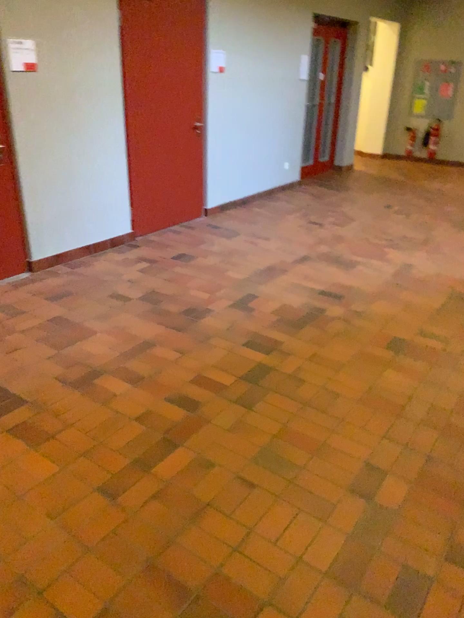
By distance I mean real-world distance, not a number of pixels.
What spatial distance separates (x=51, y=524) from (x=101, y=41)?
382cm

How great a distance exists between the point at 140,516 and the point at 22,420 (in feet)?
2.83

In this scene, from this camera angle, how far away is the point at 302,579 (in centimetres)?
170

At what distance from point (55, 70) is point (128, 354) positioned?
2.41 m

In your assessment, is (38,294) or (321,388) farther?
(38,294)

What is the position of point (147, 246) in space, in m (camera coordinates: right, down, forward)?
(-0.78, -0.53, 4.83)

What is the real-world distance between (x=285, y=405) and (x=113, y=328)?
1306 millimetres

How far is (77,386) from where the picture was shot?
8.87ft

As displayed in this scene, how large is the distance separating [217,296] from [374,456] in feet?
6.05

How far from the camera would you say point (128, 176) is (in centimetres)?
490

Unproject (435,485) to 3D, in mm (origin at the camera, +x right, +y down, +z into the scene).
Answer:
(829, 745, 2090)

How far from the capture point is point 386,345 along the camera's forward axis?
314cm

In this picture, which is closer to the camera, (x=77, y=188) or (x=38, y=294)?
(x=38, y=294)

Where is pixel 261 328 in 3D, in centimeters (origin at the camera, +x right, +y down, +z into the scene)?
(19, 17, 333)

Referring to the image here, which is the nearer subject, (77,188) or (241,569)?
(241,569)

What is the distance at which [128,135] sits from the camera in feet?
15.7

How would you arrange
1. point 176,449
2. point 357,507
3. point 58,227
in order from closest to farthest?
point 357,507, point 176,449, point 58,227

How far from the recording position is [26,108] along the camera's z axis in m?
3.83

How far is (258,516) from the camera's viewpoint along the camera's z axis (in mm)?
1931

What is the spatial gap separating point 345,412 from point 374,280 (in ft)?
6.08

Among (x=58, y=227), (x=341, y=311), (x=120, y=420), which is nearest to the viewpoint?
(x=120, y=420)

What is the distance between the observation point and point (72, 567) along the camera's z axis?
1735mm

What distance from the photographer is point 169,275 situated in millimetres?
4172
